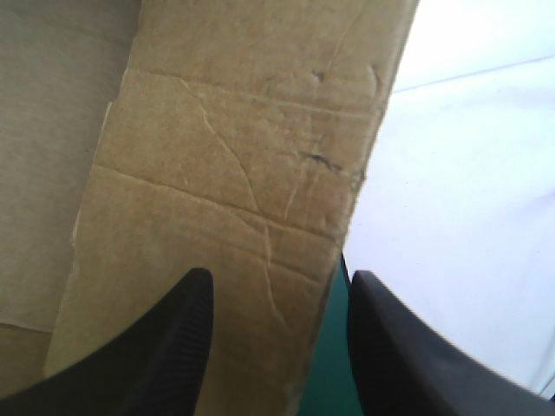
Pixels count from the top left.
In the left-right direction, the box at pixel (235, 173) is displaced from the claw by 1.4 centimeters left.
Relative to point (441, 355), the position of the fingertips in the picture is higher.
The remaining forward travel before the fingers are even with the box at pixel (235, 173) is 1.9 centimeters.
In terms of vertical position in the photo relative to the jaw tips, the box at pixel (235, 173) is further up.
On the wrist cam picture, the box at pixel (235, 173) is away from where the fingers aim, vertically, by 3.2 centimeters up.
